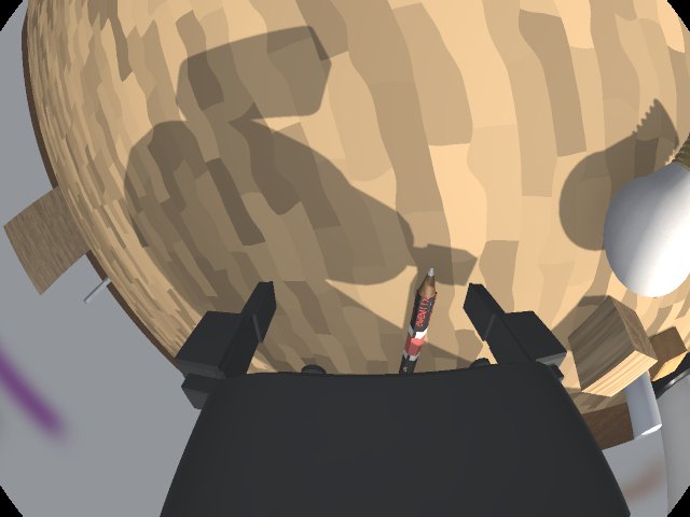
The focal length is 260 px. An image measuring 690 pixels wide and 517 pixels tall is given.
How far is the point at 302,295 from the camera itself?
0.155 m

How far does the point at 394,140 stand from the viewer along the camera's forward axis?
8.7 centimetres

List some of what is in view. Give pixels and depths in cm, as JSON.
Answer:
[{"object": "block", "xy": [607, 346], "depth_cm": 7.7}, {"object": "pencil", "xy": [418, 322], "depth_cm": 12.6}]

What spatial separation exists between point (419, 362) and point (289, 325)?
0.317 ft

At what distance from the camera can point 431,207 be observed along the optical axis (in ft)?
0.323

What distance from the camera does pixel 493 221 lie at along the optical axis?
0.093 meters

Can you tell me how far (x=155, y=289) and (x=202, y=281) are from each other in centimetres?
11.4

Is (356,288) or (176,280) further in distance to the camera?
(176,280)

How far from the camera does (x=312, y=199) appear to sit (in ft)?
0.371

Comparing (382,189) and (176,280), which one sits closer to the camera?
(382,189)

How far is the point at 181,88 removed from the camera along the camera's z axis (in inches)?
3.68

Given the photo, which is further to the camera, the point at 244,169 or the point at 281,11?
the point at 244,169

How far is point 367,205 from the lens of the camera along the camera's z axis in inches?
4.21

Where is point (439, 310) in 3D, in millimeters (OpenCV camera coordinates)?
(51, 28, 130)

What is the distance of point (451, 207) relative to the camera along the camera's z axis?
0.096 meters

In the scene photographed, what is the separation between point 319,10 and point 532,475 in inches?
5.18

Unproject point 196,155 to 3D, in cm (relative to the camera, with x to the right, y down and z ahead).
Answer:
(-8.1, -5.6, 11.6)

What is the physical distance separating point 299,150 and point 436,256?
76 millimetres
